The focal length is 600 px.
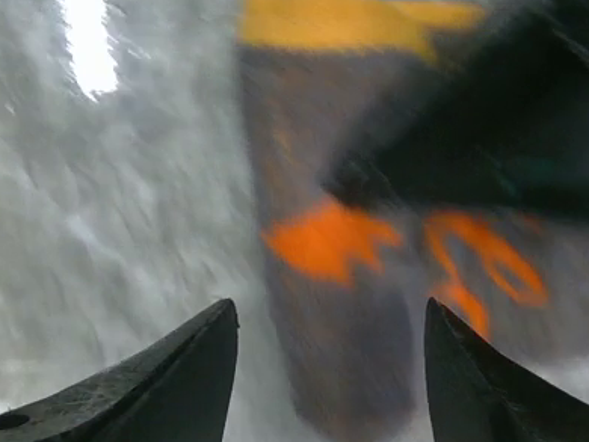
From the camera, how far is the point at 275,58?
192mm

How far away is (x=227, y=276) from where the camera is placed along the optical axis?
0.676ft

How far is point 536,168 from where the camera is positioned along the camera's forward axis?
0.476 ft

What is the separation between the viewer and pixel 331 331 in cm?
21.2

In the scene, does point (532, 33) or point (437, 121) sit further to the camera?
point (437, 121)

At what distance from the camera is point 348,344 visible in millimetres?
213

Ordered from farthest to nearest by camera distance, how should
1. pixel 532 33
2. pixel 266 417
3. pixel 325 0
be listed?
pixel 266 417 → pixel 325 0 → pixel 532 33

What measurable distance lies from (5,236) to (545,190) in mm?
166

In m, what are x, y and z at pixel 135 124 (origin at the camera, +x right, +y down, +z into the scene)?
(-0.050, -0.031, 0.195)

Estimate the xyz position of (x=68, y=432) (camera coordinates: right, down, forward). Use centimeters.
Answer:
(-2.7, 2.6, 7.3)

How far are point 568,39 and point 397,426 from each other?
15.7cm

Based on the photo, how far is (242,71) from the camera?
0.194 metres

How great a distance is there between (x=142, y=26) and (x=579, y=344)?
0.630 ft

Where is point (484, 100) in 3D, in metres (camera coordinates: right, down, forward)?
(0.045, -0.029, 0.140)

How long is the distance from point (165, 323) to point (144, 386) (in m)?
0.117

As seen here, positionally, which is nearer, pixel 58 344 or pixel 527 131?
pixel 527 131

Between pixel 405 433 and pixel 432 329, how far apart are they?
10.9cm

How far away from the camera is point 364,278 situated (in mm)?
208

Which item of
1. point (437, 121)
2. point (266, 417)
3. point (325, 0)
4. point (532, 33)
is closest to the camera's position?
point (532, 33)

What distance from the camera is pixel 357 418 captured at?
0.719 feet

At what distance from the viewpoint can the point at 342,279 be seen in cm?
20.8

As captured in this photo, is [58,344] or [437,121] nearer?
[437,121]

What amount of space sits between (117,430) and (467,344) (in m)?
0.063
